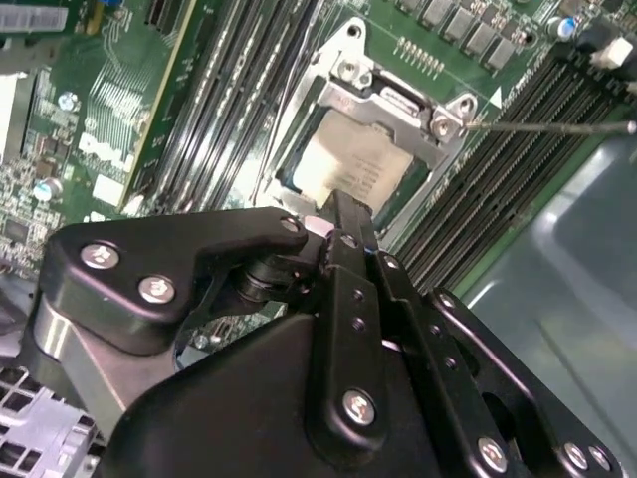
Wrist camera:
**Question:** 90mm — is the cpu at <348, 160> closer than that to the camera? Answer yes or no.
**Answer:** No

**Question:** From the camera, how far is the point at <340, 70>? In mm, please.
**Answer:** 158

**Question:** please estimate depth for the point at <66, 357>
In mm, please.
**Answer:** 71

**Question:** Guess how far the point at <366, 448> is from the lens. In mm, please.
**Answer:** 60

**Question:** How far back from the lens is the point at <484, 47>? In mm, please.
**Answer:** 152

